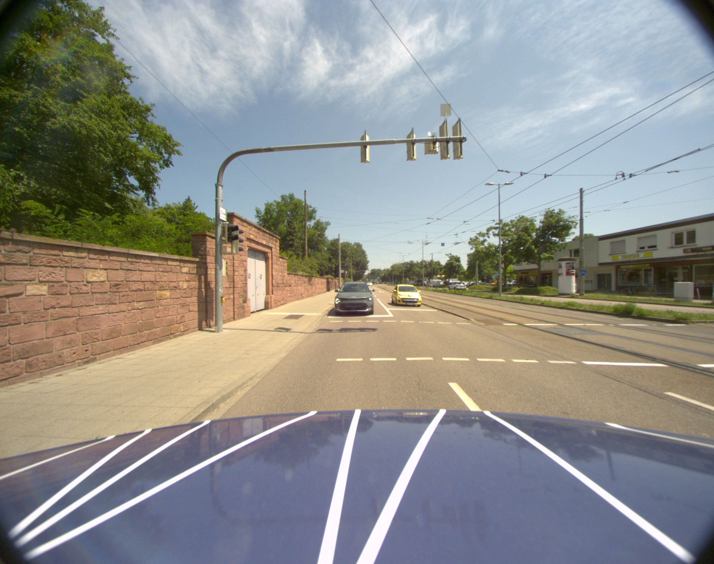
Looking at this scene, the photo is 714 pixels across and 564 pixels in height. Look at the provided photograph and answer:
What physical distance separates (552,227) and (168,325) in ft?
123

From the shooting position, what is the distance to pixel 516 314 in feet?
40.9

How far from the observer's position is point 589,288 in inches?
1340

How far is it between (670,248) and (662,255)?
82 centimetres

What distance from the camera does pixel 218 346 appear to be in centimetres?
631

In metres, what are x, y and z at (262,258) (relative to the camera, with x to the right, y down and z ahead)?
(-4.75, -1.29, 12.46)

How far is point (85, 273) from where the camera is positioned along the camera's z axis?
4385 mm

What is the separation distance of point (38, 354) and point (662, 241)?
3979 cm

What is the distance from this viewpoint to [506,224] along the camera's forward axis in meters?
37.7

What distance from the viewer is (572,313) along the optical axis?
508 inches

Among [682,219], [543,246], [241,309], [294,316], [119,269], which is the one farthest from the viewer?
[543,246]

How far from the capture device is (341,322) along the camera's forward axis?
1032cm

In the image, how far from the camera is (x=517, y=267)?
47244mm

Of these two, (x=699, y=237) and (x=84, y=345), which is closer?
(x=84, y=345)

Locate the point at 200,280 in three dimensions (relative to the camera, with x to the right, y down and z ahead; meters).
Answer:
(-4.69, -0.13, 7.45)

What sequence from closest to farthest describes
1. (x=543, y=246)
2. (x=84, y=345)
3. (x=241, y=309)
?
(x=84, y=345), (x=241, y=309), (x=543, y=246)

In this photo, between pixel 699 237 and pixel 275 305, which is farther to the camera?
pixel 699 237

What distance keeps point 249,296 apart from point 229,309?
2195mm

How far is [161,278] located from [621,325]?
1532cm

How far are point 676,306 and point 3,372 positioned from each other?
29.9 meters

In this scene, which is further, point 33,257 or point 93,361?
point 93,361

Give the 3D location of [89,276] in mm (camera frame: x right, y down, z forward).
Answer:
(-4781, -139, 4461)

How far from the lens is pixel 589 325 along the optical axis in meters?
9.57
